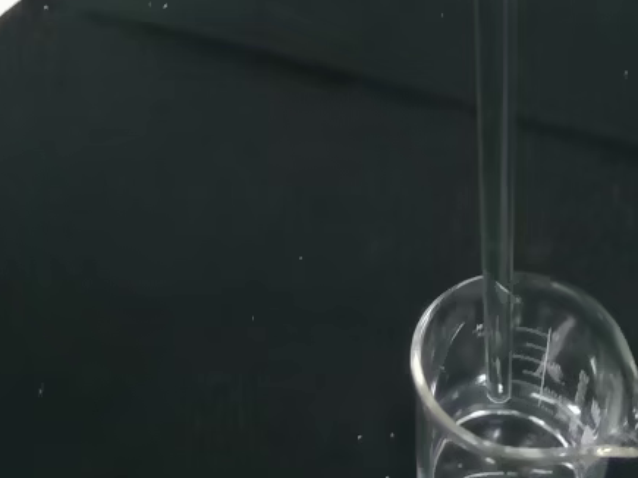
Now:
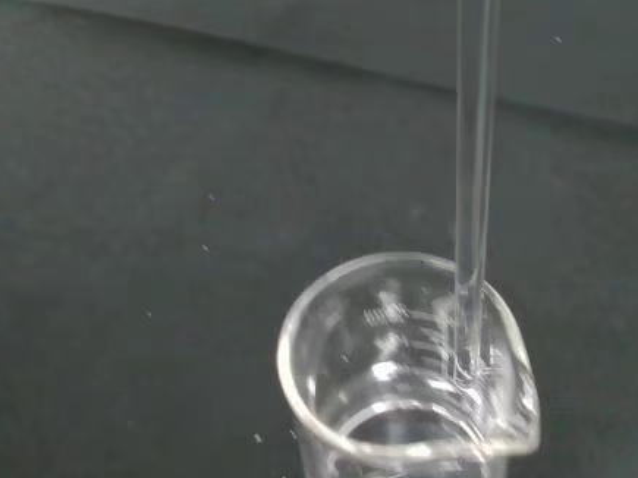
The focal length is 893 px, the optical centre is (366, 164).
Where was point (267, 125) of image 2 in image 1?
[353, 145]
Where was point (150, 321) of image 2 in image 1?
[256, 325]
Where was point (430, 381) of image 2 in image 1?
[528, 392]
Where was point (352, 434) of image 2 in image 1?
[457, 436]
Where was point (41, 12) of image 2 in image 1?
[135, 30]
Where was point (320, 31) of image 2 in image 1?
[398, 58]
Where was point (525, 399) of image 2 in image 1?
[636, 409]
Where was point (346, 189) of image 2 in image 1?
[431, 209]
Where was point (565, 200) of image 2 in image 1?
[637, 227]
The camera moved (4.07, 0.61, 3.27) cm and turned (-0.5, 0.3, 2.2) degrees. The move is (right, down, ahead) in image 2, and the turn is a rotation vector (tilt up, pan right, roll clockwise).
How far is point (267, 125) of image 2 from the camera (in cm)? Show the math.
In image 1: (353, 145)
Lens distortion: small
Without the rotation = (353, 145) rotated by (0.5, -0.3, -2.2) degrees = (347, 138)
Shift in x = 347 − 267 = 80 px
Pixels from centre = 347 − 366 = -19 px
Depth = (focal length × move right − pixels from centre × move ahead) / shift = (893 × 4.07 − (-19) × 3.27) / 80 = (3634.51 − (-62.13)) / 80 = 3696.64 / 80 = 46.2 cm
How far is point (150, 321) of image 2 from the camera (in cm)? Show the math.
In image 1: (256, 325)
Lens distortion: small
Without the rotation = (256, 325) rotated by (0.5, -0.3, -2.2) degrees = (258, 321)
Shift in x = 258 − 150 = 108 px
Pixels from centre = 258 − 366 = -108 px
Depth = (focal length × move right − pixels from centre × move ahead) / shift = (893 × 4.07 − (-108) × 3.27) / 108 = (3634.51 − (-353.16)) / 108 = 3987.67 / 108 = 36.9 cm
